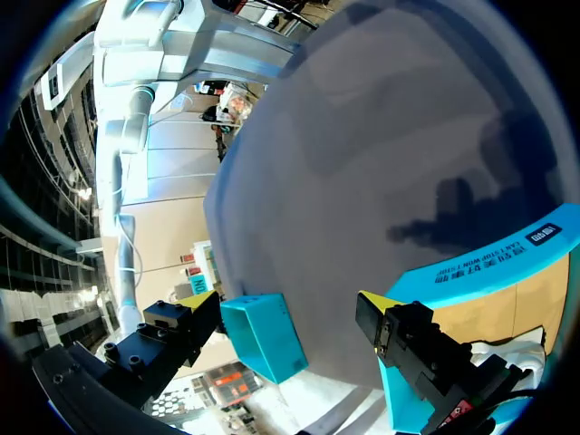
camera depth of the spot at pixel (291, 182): 19.8 in
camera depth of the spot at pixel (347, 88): 12.7 in
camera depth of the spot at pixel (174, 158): 87.9 in
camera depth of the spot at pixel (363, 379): 14.2 in
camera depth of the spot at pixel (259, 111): 22.8 in
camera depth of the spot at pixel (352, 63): 11.6 in
